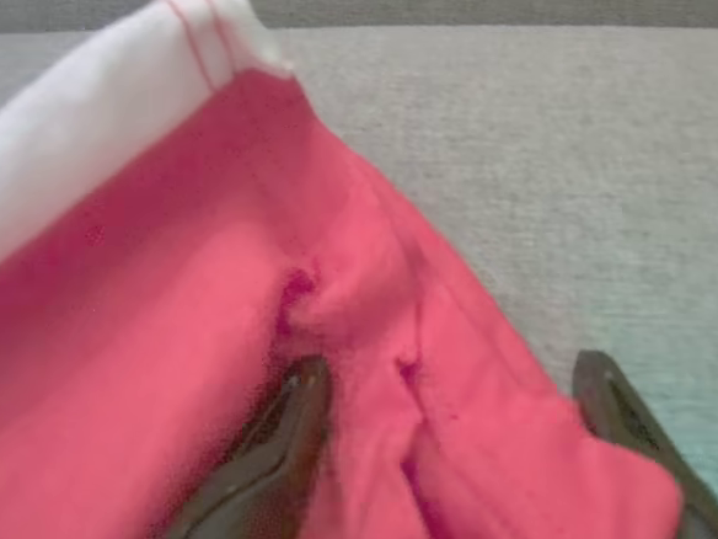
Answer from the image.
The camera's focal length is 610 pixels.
How do the point at (306, 523) and the point at (589, 206) compare, which is closer to the camera?

The point at (306, 523)

I'm trying to figure out if the point at (351, 16) or the point at (301, 143) is closer to the camera. Which?

The point at (301, 143)

Between the point at (306, 523) and the point at (589, 206), what's the distance?

Approx. 7.8 cm

